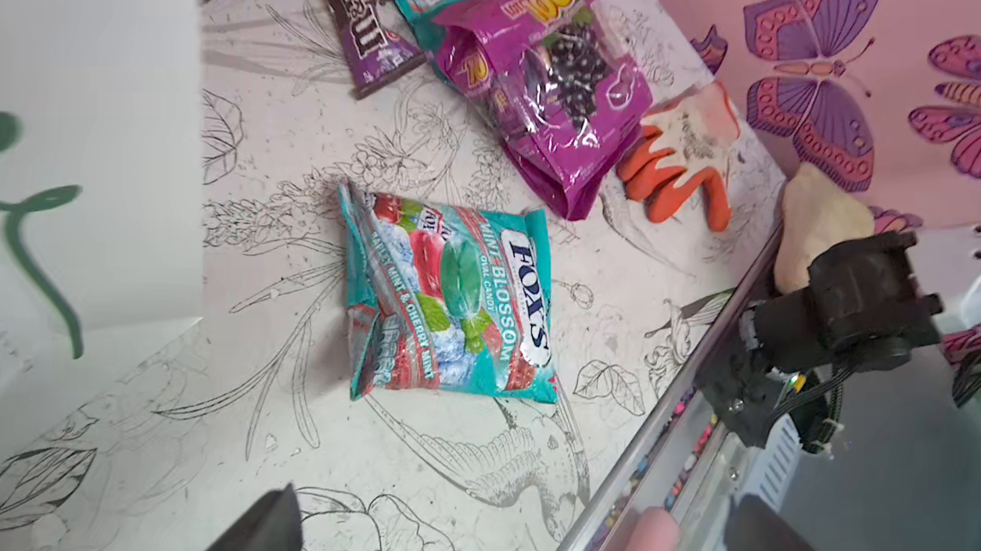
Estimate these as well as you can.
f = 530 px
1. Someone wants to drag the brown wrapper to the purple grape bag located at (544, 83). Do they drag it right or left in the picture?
right
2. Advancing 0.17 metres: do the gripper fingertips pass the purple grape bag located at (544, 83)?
no
